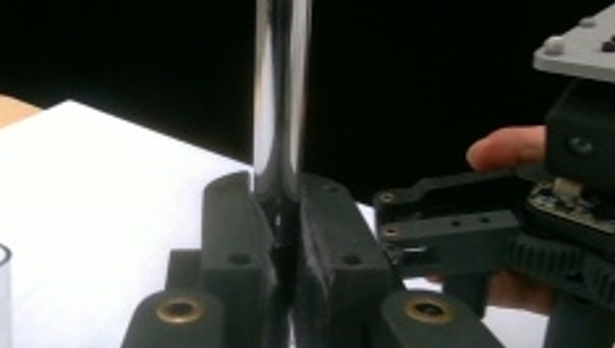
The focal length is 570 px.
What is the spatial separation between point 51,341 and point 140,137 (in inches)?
10.19

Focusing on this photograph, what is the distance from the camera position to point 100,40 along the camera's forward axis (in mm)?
1158

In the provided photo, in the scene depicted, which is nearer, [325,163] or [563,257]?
[563,257]

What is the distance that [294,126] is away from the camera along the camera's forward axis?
0.090 metres

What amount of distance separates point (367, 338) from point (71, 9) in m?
1.254

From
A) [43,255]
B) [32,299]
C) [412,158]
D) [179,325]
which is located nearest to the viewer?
[179,325]

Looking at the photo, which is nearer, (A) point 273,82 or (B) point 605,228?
(A) point 273,82

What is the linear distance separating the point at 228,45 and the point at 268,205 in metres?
0.987

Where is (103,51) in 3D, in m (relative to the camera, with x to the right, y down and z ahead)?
(-0.435, -0.263, 1.165)

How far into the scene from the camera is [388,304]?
0.074 metres

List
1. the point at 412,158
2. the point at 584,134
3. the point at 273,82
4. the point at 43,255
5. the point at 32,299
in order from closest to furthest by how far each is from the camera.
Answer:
the point at 273,82, the point at 584,134, the point at 32,299, the point at 43,255, the point at 412,158

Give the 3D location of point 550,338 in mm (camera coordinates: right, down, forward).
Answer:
(97, 67, 247)

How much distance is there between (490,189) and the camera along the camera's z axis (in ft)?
0.776

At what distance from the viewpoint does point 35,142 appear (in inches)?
17.98

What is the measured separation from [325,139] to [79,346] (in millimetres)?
782

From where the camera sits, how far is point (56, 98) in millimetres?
1280

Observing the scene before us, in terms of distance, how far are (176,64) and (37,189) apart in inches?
29.19

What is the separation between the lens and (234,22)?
101.9 centimetres

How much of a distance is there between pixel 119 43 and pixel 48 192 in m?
0.820

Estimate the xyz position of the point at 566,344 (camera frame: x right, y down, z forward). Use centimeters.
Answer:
(10.0, 6.7, 24.0)

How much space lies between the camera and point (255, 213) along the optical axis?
0.294 ft

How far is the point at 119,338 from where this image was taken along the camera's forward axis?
0.964 ft

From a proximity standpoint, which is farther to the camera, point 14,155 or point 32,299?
point 14,155
